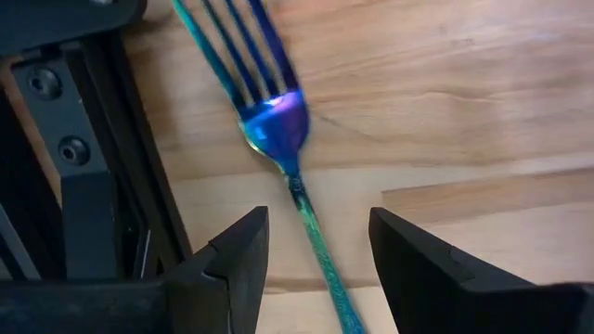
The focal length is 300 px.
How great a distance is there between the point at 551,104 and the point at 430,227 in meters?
0.058

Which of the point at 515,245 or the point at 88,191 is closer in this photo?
the point at 88,191

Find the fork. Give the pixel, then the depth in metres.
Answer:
[277, 130], 0.106 metres

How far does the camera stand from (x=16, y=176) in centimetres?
10.8

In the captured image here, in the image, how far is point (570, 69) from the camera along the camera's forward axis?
0.309 ft

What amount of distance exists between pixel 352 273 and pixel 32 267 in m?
0.121

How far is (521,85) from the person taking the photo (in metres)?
0.097

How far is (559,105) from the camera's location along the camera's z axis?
0.323 feet

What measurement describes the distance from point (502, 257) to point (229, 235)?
0.111 metres

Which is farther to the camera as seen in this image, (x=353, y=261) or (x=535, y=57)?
(x=353, y=261)

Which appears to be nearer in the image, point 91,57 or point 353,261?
point 91,57

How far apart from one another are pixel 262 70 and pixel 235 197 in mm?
49

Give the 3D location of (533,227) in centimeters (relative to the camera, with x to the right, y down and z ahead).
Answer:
(9.1, 2.3, 11.5)

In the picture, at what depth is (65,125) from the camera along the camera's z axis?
0.091m

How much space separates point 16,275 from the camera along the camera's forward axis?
10.5cm

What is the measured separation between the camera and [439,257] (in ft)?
0.225

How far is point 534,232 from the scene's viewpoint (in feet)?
0.381

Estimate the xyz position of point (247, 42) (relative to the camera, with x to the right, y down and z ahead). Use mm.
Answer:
(-17, -42, 98)
